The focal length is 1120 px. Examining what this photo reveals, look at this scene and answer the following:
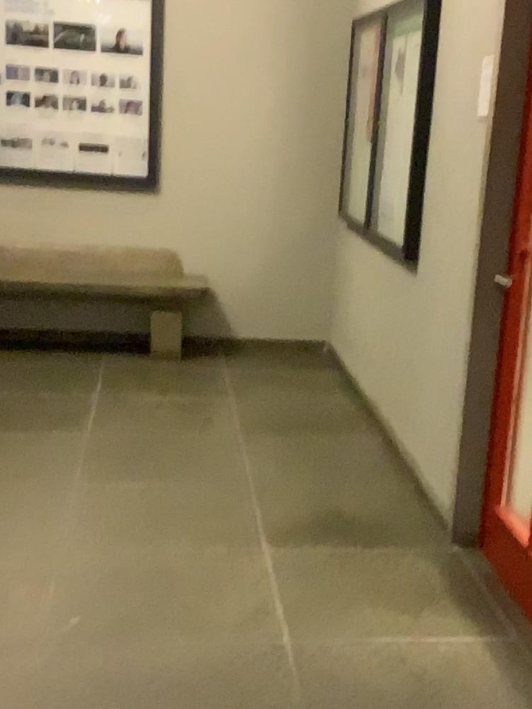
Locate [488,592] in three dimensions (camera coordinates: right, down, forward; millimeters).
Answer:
(726, 779, 3606)

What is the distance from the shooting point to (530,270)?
3559 millimetres

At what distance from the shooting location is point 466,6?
4.23 meters

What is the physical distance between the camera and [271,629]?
3.29m

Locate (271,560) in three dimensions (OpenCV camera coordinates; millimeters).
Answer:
(20, 700, 3796)

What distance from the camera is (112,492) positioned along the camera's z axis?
433 centimetres

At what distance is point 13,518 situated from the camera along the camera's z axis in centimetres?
402

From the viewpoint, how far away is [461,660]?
3117mm

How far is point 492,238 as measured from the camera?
12.4 ft

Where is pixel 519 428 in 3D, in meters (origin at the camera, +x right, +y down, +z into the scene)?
(0.83, 0.24, 3.63)

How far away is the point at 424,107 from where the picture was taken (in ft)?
15.6

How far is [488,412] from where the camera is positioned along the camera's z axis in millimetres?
3875
